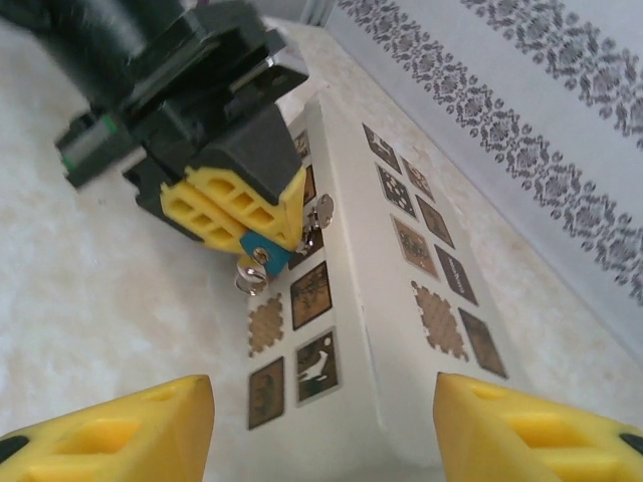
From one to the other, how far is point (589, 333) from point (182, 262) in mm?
486

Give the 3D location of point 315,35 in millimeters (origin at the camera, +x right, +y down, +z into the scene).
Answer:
(-11, -391, 732)

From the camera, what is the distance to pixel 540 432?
0.238 feet

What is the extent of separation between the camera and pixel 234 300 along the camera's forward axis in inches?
11.85

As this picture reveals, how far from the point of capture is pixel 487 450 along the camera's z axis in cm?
6.7

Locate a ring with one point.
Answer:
[249,276]

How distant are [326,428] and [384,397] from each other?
2.6 centimetres

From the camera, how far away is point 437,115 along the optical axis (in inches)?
26.72

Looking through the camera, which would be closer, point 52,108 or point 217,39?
point 217,39

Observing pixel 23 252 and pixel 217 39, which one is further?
pixel 23 252

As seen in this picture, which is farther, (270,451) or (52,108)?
(52,108)

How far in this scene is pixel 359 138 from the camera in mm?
278

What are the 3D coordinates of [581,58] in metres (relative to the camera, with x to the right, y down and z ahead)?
(0.342, -0.246, 0.515)

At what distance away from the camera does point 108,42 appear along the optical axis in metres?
0.138

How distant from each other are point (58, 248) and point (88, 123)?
0.150 m

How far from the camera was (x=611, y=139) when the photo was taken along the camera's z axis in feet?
1.667

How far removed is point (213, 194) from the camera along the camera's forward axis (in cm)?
16.7

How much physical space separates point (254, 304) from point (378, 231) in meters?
0.076
